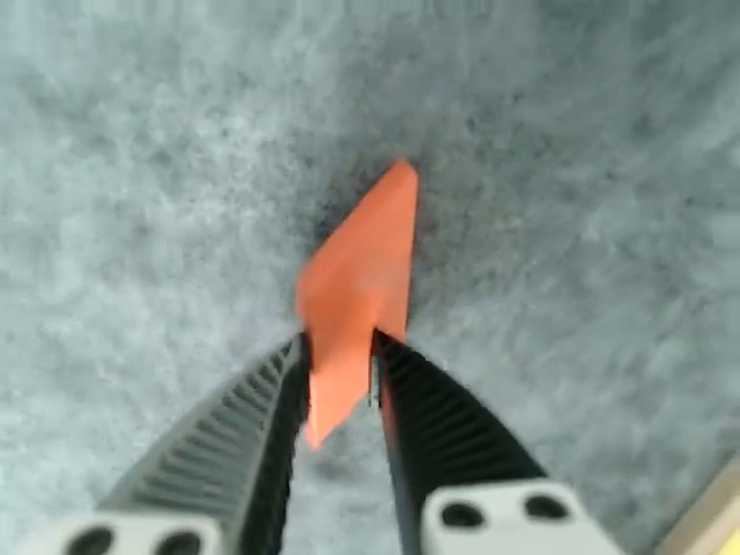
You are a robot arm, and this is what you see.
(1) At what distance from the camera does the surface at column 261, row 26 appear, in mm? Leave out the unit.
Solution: 105
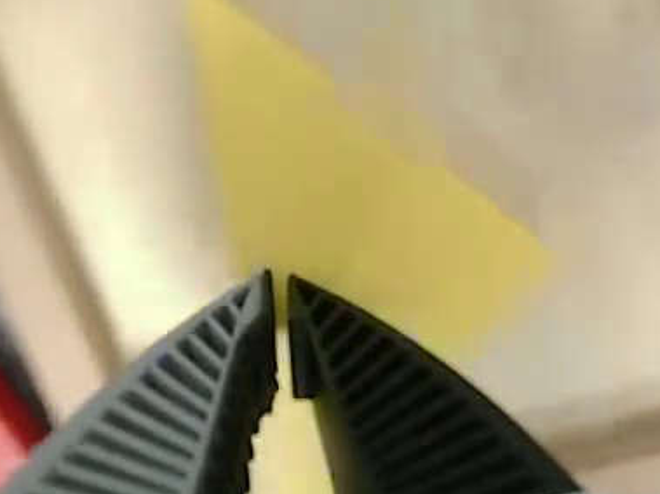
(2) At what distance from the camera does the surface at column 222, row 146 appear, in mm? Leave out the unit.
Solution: 103
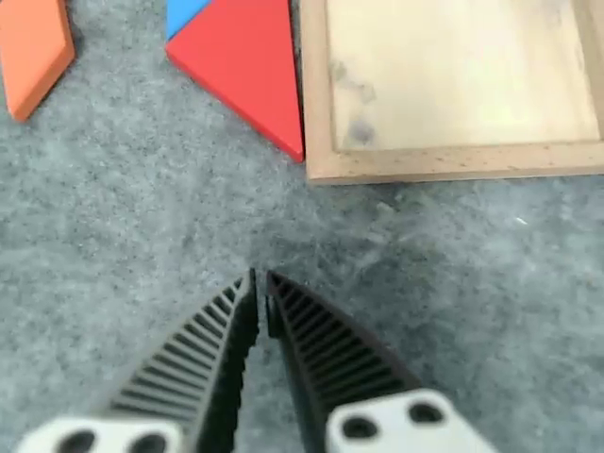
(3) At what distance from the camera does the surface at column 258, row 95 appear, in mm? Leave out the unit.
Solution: 146
